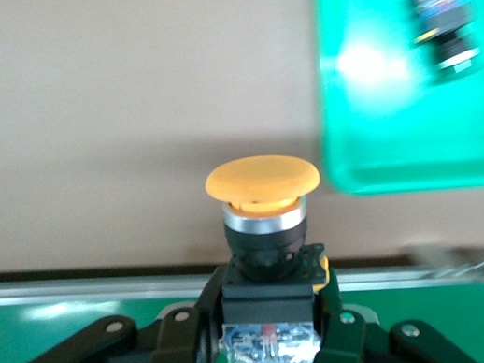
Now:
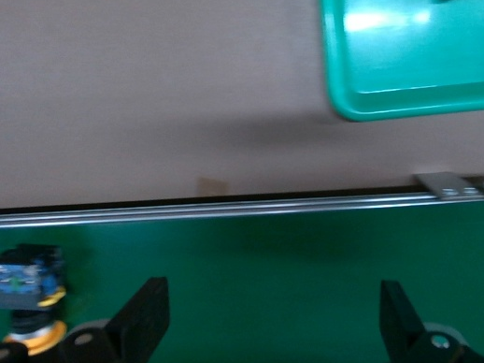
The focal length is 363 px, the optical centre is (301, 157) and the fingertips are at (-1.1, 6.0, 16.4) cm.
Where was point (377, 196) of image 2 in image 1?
[374, 270]
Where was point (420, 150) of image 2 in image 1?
[413, 222]
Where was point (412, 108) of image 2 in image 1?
[406, 186]
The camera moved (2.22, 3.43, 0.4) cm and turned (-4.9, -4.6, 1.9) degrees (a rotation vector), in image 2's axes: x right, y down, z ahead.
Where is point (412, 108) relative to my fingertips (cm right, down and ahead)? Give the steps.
Same point in image 1: (406, 186)
Lens distortion: small
Without the rotation = (406, 186) rotated by (4.9, 4.6, -1.9) degrees = (438, 151)
Shift in y = 151 − 108 = 43 px
Pixels from centre = 151 − 157 = -6 px
Depth = (focal length × move down − pixels from centre × move ahead) / shift = (363 × 3.43 − (-6) × 0.4) / 43 = (1245.09 − (-2.4)) / 43 = 1247.49 / 43 = 29.0 cm
Right of the camera = (x − centre x) × depth / focal length = (412 − 301) × 29.0 / 363 = 8.9 cm
Down from the camera = (y − centre y) × depth / focal length = (108 − 157) × 29.0 / 363 = -3.9 cm
Offset = (right, down, depth) − fingertips = (8.9, -3.9, 29.0) − (-1.1, 6.0, 16.4) = (10.0, -9.9, 12.6) cm
Is that point where the fingertips would close? no
